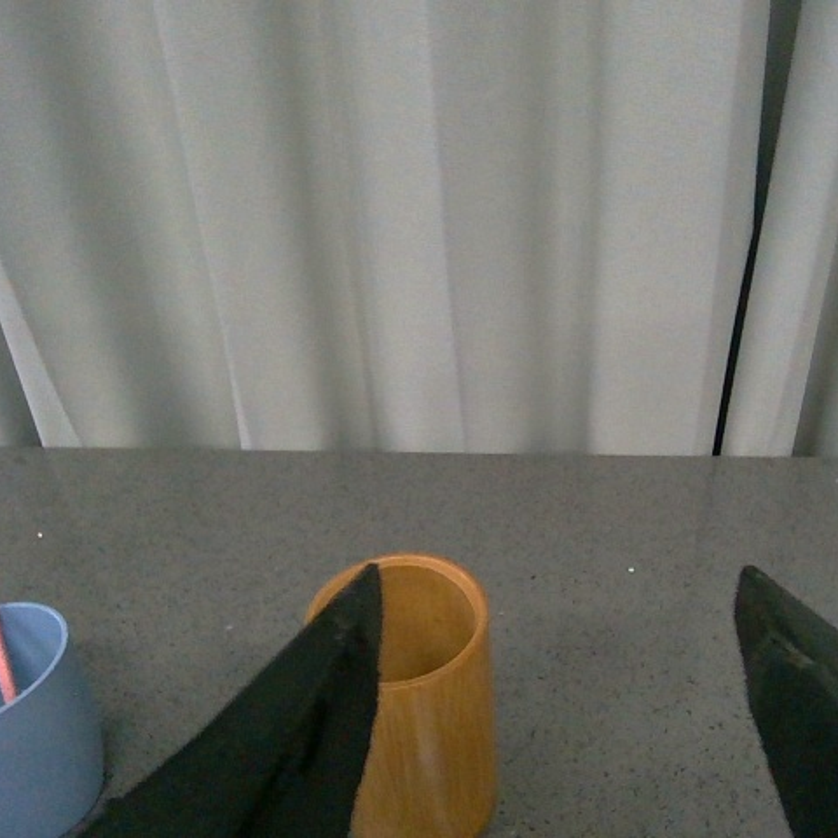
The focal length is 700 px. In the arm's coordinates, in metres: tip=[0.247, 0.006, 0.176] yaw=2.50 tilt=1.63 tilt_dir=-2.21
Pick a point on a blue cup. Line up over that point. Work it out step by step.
Blue cup: at (18, 769)
Spot straight below the gripper: below the image
Gap right in the image ≈ -0.222 m
Gap up in the image ≈ 0.124 m
Image right, in the arm's axes = (cos(yaw), sin(yaw)) = (cos(2.50), sin(2.50)) = (-0.801, 0.598)
Image up, in the arm's axes = (-sin(yaw), cos(yaw)) = (-0.598, -0.801)
Move = gap right × image right + gap up × image up = -0.222 × (-0.801, 0.598) + 0.124 × (-0.598, -0.801) = (0.104, -0.232) m
Goal = tip + move = (0.247, 0.006) + (0.104, -0.232) = (0.351, -0.226) m
Length of the move = √(0.104² + (-0.232)²) = 0.254 m
Lined up already (within 0.02 m)? 0.254 ≥ 0.02, so no
